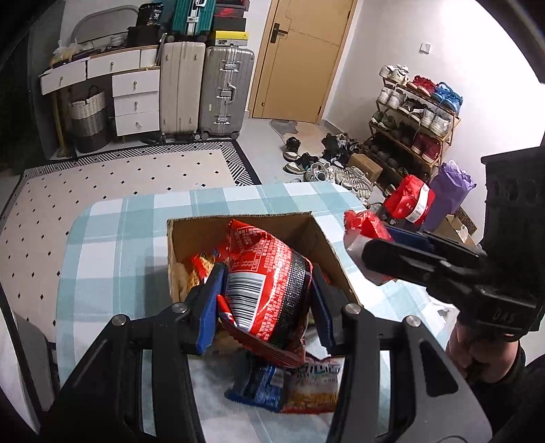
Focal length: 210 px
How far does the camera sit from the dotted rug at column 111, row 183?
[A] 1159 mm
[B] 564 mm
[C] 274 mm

A

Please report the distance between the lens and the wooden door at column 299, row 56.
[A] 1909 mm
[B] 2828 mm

A

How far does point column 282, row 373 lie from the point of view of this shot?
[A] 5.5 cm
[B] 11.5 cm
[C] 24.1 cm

C

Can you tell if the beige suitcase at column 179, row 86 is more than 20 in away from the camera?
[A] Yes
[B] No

A

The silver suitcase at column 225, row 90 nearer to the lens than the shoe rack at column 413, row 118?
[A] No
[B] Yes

A

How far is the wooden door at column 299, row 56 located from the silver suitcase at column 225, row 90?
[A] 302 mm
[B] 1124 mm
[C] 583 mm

B

